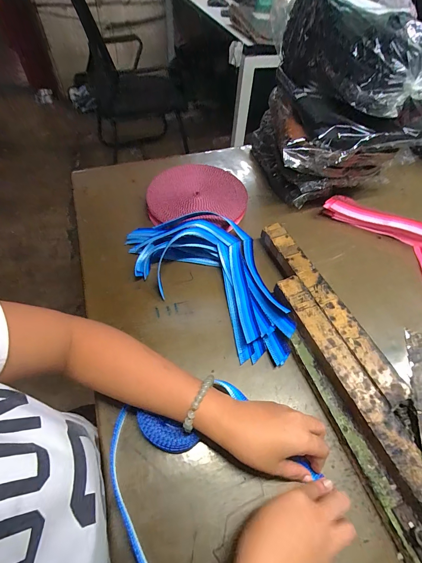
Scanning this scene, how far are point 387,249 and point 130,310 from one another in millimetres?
497

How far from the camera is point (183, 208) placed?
1.792ft

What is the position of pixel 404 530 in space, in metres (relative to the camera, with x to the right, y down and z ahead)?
(0.199, 0.256, 0.287)

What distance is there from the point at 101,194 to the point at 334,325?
0.549m

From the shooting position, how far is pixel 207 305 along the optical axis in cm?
45.4

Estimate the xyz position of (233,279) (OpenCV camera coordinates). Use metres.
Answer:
(0.037, -0.004, 0.460)

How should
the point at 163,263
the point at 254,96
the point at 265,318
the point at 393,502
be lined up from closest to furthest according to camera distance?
the point at 393,502 → the point at 265,318 → the point at 163,263 → the point at 254,96

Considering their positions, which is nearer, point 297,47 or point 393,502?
point 393,502

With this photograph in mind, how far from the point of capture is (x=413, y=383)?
347 mm

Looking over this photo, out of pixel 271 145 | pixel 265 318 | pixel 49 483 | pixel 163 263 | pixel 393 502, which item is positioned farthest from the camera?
pixel 271 145

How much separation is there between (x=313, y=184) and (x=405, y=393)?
37.8 centimetres

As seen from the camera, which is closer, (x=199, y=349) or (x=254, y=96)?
(x=199, y=349)

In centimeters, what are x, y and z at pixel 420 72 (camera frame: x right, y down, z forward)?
(30.3, -30.3, 40.3)

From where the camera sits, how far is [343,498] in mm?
276

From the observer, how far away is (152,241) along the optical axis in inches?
19.28

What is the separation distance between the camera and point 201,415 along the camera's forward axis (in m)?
0.292

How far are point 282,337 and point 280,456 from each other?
16.3 centimetres

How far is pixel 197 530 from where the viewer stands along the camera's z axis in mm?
296

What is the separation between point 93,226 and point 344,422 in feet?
1.774

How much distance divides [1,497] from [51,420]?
0.060m

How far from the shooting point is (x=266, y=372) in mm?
393

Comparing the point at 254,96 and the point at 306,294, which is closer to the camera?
the point at 306,294

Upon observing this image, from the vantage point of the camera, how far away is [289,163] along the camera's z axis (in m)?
0.491
